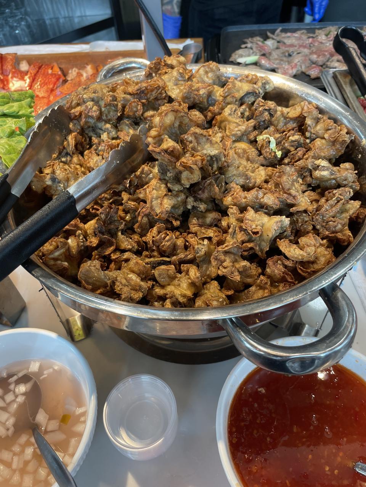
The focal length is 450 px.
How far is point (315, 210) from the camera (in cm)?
50.8
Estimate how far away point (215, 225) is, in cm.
51.6
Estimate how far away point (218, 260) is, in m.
0.466
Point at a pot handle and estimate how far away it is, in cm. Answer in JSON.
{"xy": [305, 351], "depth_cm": 38.9}
